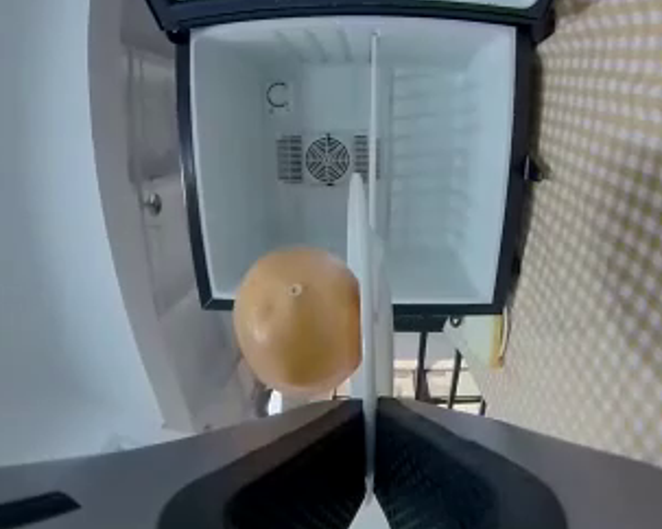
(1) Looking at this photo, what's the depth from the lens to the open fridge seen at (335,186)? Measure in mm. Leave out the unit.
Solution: 631
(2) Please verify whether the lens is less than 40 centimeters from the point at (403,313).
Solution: no
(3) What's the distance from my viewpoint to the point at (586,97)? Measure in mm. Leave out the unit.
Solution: 259
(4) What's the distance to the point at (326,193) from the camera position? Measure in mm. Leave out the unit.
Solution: 639
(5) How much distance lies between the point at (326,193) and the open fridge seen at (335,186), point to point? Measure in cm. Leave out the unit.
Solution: 2.2
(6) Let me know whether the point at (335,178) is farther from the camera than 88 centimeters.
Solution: no
